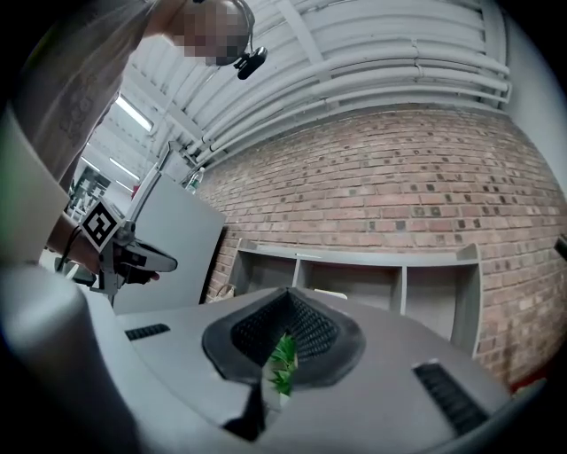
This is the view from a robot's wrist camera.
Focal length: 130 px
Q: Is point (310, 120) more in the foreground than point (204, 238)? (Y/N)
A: N
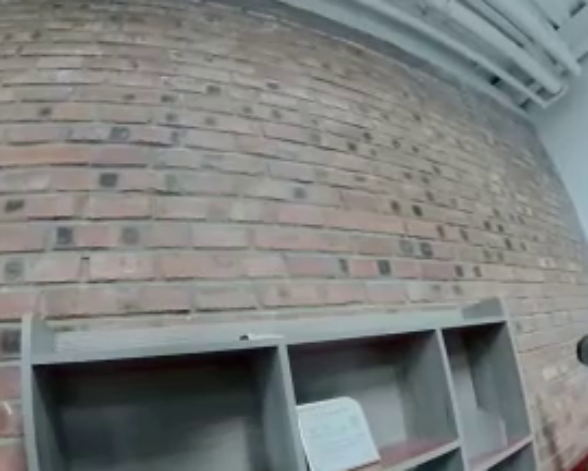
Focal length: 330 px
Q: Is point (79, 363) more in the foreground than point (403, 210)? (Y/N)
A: Y
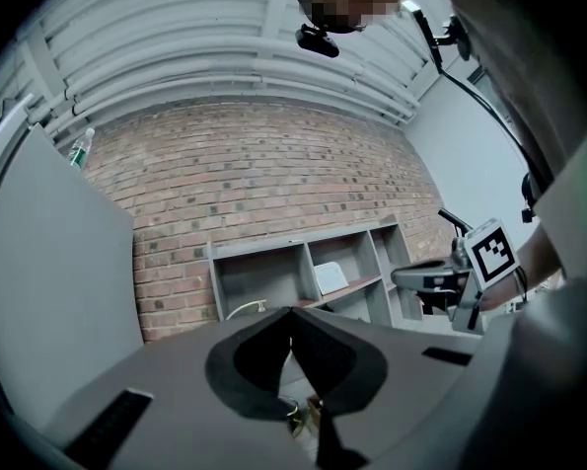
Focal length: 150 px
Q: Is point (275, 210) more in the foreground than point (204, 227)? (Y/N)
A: N
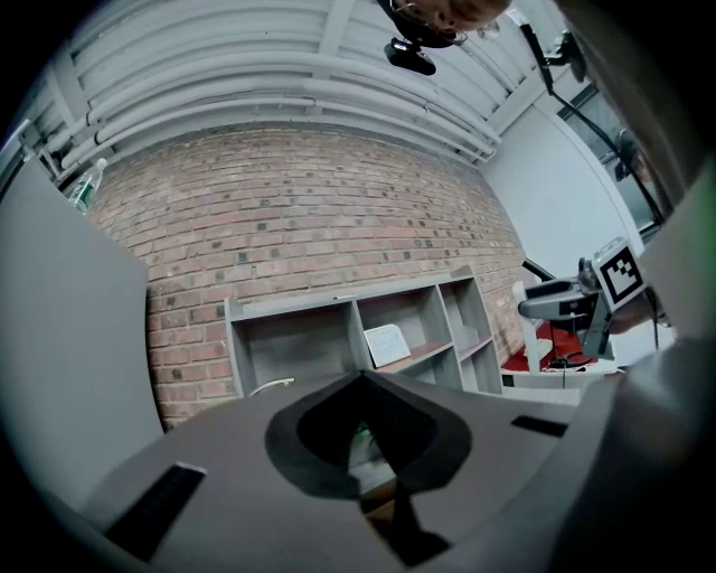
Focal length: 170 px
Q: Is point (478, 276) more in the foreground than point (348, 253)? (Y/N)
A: N
